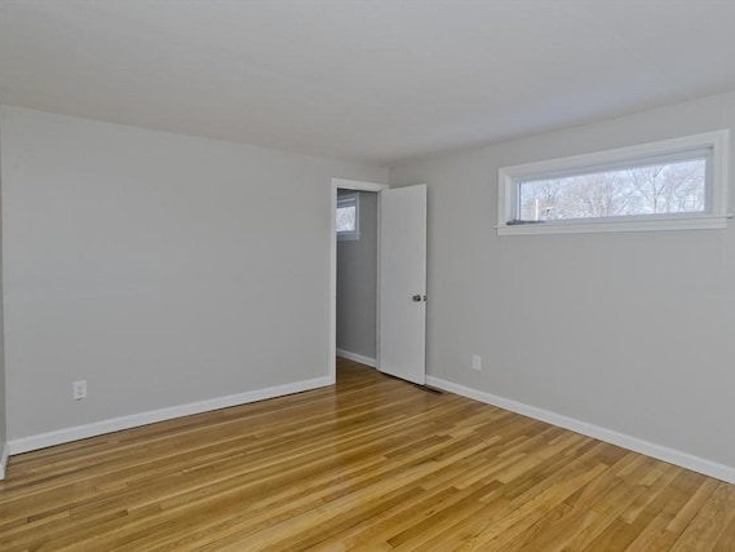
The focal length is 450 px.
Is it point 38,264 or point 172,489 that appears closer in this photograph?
point 172,489

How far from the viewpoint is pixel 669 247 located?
2931 millimetres

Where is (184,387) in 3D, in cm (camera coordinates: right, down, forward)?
(-153, 93, 373)

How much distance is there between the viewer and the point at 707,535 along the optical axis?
2.19 metres

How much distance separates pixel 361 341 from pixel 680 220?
3.66 meters

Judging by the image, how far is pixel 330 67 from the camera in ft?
7.67

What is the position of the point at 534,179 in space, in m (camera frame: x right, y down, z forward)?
(1.40, -0.82, 3.77)

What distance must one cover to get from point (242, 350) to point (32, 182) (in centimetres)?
201

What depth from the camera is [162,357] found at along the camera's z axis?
3610mm

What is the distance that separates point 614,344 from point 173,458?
3148mm

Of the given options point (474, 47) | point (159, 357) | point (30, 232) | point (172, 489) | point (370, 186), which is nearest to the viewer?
point (474, 47)

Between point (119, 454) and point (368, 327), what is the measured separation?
308 centimetres

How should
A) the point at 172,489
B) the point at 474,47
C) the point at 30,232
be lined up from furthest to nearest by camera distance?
the point at 30,232, the point at 172,489, the point at 474,47

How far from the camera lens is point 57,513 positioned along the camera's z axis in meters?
2.31

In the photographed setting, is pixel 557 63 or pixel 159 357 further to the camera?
pixel 159 357

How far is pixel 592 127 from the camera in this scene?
330 cm

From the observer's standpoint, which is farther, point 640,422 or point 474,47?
point 640,422

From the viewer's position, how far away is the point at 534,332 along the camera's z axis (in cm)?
371

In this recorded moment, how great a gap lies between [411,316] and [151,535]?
3056 millimetres

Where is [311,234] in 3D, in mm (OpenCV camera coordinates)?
(-554, -411, 4451)

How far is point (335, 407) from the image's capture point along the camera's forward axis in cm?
395

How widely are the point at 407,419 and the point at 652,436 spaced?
5.66 ft

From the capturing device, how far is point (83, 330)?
3.24 meters
